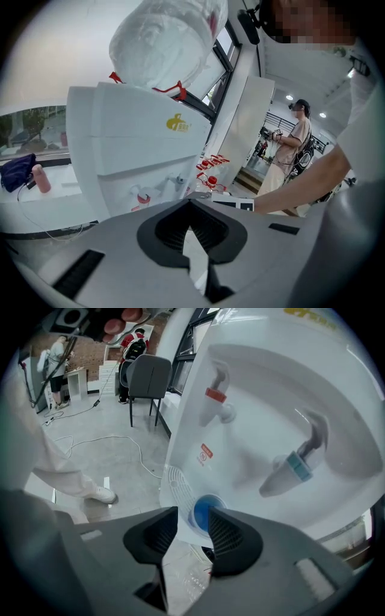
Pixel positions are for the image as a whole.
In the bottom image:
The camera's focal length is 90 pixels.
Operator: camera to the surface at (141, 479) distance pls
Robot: 66.3 cm
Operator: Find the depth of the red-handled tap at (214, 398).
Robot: 8.5 cm
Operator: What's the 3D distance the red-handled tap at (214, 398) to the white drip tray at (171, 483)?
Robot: 22.3 cm
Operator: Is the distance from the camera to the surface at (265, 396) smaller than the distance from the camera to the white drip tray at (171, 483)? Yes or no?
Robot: yes
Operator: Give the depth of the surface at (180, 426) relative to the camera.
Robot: 18.6 cm
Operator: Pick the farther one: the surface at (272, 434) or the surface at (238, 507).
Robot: the surface at (238, 507)
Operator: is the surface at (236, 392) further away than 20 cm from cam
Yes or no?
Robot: no
